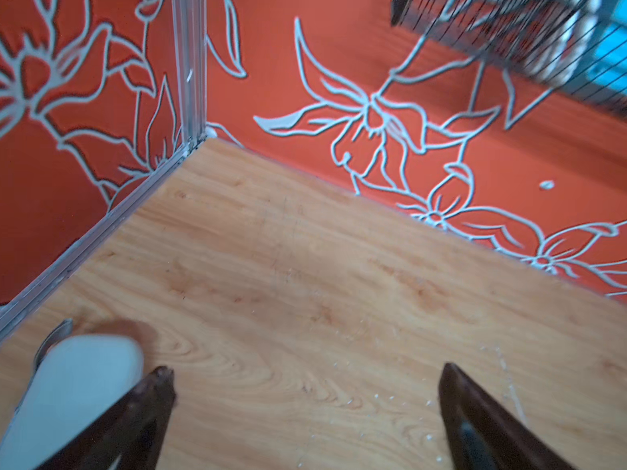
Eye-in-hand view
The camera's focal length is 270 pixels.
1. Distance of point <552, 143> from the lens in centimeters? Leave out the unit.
41.9
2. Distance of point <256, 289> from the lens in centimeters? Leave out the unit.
34.0
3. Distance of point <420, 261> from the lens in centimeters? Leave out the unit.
45.4
